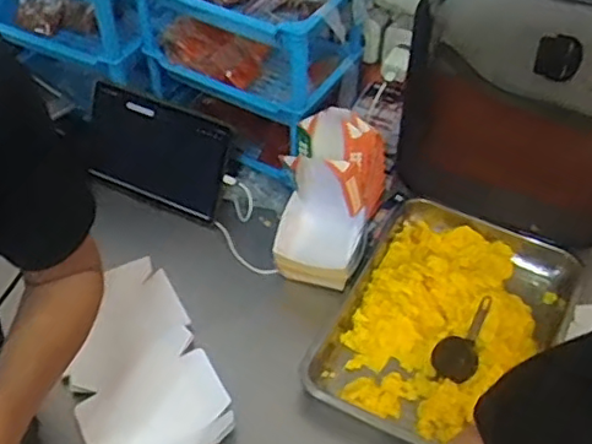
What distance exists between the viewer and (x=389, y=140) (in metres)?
1.092

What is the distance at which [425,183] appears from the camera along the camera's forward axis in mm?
1274

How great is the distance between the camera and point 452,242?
3.457ft

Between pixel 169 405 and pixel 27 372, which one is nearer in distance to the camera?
pixel 27 372

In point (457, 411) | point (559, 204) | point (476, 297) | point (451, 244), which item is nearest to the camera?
point (457, 411)

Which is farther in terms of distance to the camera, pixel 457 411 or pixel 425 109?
pixel 425 109

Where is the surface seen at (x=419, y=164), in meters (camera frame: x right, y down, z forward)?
(0.225, -0.104, 1.238)

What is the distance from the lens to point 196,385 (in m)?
0.890

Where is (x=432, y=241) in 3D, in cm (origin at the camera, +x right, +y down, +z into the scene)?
(21.2, 3.0, 106.3)

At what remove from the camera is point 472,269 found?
1.004 meters

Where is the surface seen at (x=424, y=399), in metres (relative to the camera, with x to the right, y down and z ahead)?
(0.165, 0.226, 0.879)

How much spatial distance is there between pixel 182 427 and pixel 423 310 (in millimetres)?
356

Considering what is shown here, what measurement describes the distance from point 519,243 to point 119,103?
2.167ft

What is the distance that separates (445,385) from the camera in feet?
2.879

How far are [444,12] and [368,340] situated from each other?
19.61 inches

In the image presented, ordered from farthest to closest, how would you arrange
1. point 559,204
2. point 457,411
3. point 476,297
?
1. point 559,204
2. point 476,297
3. point 457,411

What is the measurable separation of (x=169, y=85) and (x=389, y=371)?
0.580 m

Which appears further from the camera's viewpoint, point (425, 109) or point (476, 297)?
point (425, 109)

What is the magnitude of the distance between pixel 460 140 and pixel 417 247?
10.03 inches

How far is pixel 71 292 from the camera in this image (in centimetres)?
65.6

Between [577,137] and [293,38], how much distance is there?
0.511m

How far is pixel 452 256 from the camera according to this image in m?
1.029

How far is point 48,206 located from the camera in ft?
1.973
